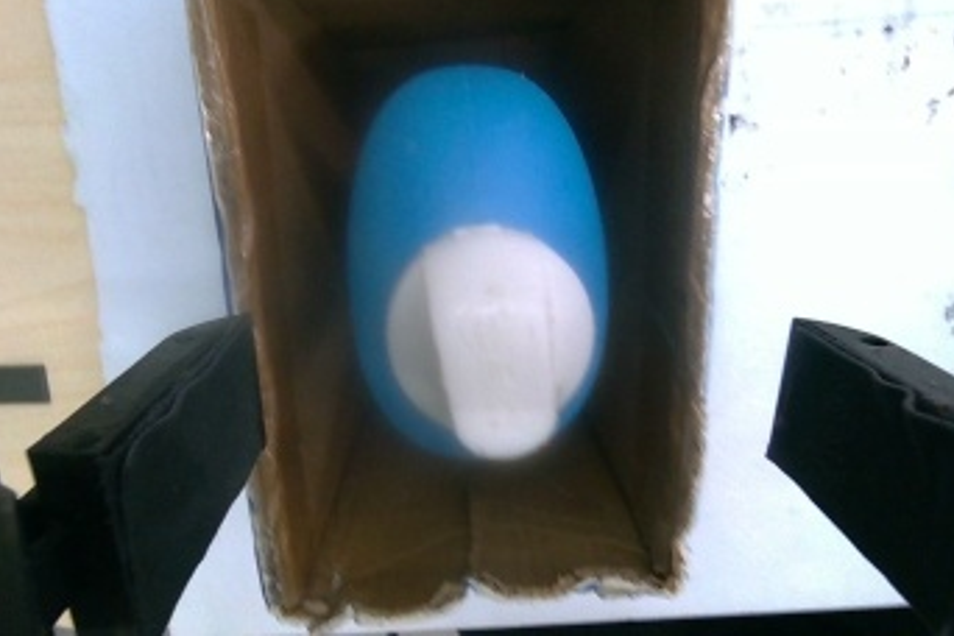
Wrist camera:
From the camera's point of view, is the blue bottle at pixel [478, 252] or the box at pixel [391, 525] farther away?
box
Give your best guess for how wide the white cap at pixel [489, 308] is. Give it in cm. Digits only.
3.1
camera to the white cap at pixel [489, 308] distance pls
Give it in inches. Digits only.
3.5
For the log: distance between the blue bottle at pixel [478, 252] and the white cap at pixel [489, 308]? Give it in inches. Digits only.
0.4
